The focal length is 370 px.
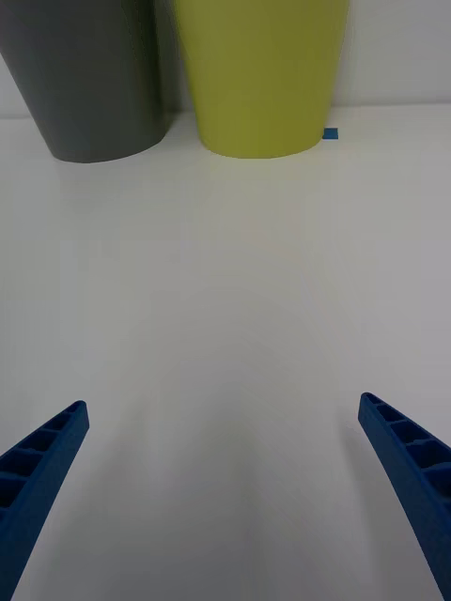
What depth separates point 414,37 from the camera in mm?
456

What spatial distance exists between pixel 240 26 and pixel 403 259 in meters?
0.250

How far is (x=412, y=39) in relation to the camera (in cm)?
45.8

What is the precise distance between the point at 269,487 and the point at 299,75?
36.6cm

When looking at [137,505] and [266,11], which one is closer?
[137,505]

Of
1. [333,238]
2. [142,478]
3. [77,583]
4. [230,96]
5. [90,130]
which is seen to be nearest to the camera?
[77,583]

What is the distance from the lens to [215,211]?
0.342 m

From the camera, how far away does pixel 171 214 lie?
343 millimetres

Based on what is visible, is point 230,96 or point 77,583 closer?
point 77,583

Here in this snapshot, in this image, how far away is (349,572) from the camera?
14.1 cm

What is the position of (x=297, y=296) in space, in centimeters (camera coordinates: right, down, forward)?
(5.2, -0.5, 25.3)

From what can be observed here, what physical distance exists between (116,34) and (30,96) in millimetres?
119

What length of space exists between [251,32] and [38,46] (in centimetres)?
20.8

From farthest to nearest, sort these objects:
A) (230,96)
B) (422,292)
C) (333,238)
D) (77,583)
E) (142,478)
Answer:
(230,96), (333,238), (422,292), (142,478), (77,583)

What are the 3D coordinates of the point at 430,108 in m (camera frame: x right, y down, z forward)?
(0.286, -0.267, 0.499)

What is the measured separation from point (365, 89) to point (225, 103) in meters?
0.247

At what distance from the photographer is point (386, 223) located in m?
0.308

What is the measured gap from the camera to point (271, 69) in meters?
0.348

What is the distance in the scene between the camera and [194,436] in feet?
0.608

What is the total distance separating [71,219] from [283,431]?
28.3 centimetres

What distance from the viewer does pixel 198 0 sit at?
0.325m

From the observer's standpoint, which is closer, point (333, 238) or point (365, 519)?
point (365, 519)

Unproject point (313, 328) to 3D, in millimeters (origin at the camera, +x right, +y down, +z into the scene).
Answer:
(57, 16, 231)
